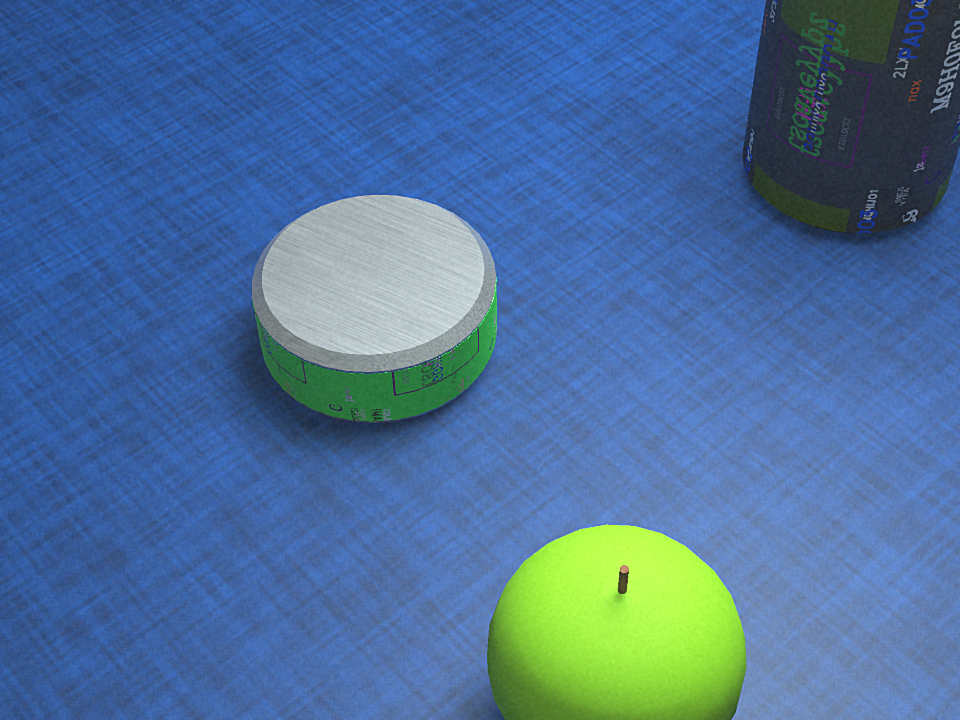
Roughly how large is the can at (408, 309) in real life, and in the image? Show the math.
Physical span ~ 8.2 cm
Opposite edges: (254, 309), (496, 309)
Apparent span = 496 - 254 = 242 px
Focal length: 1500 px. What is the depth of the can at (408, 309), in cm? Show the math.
Distance from the camera = focal length * physical span / apparent span = 1500 * 8.2 / 242 = 50.8 cm
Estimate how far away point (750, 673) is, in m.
0.453
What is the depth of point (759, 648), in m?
0.459
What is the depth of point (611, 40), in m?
0.657
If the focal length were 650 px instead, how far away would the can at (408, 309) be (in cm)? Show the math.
Distance from the camera = focal length * physical span / apparent span = 650 * 8.2 / 242 = 22.0 cm
